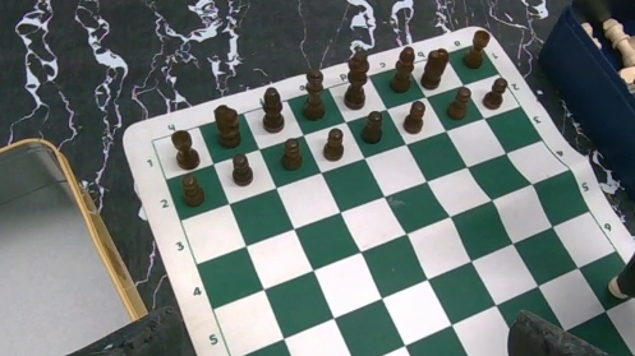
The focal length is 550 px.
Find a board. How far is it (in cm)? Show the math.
Position in the image: (360, 267)
Edge pixels: (197, 351), (606, 203)
Span in the image = √((606 − 197)² + (351 − 203)²) = 435 px
Real span ≈ 32.9 cm
Depth = focal length × real span ÷ span in the image = 550 × 32.9 ÷ 435 = 41.6 cm
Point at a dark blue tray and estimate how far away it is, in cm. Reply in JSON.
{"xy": [583, 66], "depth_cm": 44.4}
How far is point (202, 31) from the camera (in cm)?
47.3
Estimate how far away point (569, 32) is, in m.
0.45
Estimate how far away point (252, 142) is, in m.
0.43
